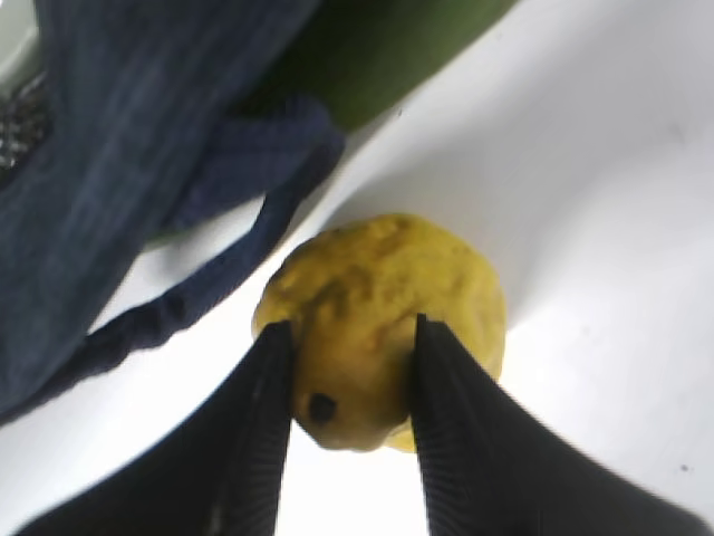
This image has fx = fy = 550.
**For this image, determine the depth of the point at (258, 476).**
0.077 m

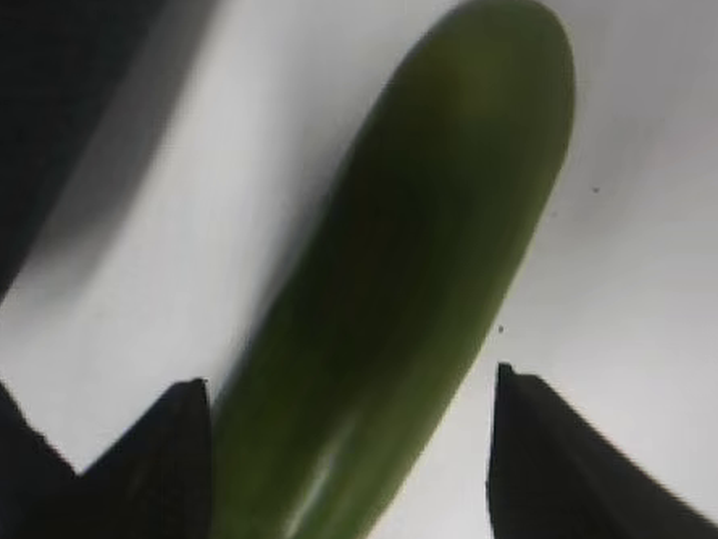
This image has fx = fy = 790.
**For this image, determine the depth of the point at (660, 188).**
0.174 m

